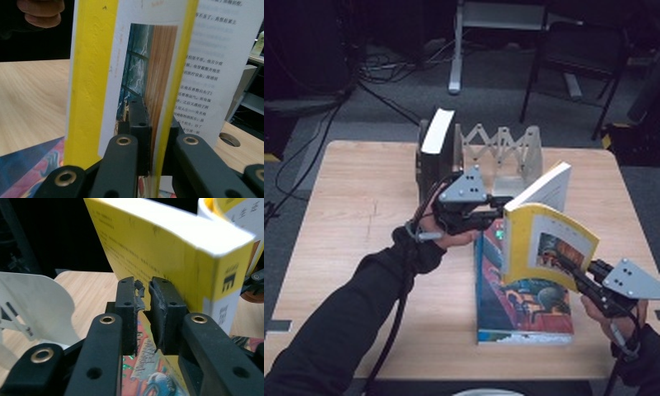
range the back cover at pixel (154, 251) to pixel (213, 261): 5.1 centimetres
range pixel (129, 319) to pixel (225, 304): 5.6 centimetres
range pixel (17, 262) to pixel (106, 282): 183.3 centimetres
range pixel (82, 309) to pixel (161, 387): 28.0 centimetres
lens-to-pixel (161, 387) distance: 23.3 centimetres
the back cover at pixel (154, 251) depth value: 12.1 centimetres
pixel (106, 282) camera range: 52.6 centimetres
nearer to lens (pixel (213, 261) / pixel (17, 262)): pixel (213, 261)
